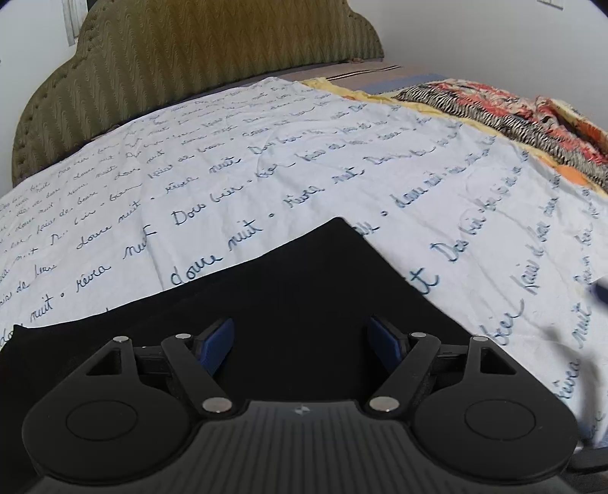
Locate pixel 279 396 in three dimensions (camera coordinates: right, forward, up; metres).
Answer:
(-0.011, 0.125, -0.069)

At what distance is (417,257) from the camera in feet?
0.651

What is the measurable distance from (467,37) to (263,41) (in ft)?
3.892

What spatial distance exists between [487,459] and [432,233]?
0.664ft

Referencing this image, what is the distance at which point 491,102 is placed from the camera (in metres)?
0.626

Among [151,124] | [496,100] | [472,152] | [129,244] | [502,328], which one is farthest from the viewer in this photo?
[496,100]

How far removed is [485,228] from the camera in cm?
21.7

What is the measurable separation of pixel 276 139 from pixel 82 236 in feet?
0.908

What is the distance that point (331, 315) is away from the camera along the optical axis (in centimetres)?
16.2

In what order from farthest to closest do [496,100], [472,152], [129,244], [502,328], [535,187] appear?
[496,100]
[472,152]
[535,187]
[129,244]
[502,328]

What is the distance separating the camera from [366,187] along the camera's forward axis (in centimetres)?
26.4

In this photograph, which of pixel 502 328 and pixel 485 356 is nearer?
pixel 485 356

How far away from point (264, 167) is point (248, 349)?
0.218 metres

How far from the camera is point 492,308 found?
16.1cm

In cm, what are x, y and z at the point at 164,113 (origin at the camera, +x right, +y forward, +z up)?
(-31.6, 54.6, 32.5)

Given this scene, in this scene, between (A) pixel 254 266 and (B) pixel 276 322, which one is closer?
(B) pixel 276 322

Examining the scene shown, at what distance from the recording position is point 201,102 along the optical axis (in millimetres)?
594

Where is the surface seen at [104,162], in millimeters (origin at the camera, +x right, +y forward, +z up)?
(-348, 397, 162)

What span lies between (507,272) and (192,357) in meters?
0.220

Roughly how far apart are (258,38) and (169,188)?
1092mm

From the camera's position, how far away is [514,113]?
0.561 metres

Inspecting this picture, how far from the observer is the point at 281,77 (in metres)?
1.071

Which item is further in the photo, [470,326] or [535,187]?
[535,187]
